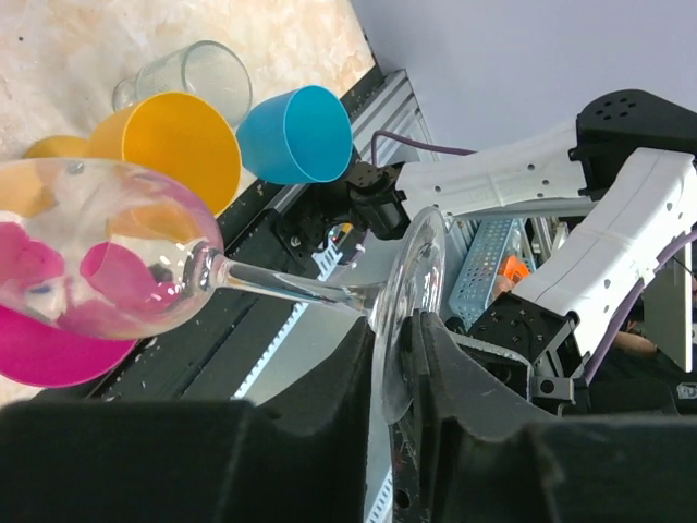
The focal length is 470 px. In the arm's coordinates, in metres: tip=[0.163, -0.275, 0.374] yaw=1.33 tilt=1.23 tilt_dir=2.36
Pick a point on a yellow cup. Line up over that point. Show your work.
Yellow cup: at (170, 135)
Going straight down, the gripper lands at: (4, 306)
Offset right in the picture ≈ 0.047 m
Offset up in the picture ≈ 0.118 m
Picture right, in the arm's axes = (cos(yaw), sin(yaw)) = (cos(1.33), sin(1.33)) = (0.238, 0.971)
Picture up, in the arm's axes = (-sin(yaw), cos(yaw)) = (-0.971, 0.238)
Move = offset right · picture right + offset up · picture up = 0.047 · (0.238, 0.971) + 0.118 · (-0.971, 0.238) = (-0.103, 0.074) m
Goal = tip + move = (0.163, -0.275) + (-0.103, 0.074) = (0.060, -0.201) m
Distance to move = √((-0.103)² + 0.074²) = 0.127 m
Lined up before moving (within 0.02 m)? 0.127 ≥ 0.02, so no
